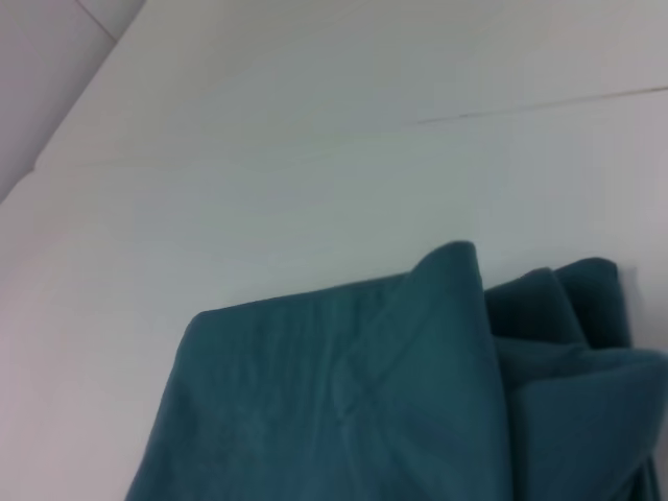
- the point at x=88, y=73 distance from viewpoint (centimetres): 84.4
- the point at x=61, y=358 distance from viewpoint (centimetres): 48.4
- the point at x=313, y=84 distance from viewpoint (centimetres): 51.9
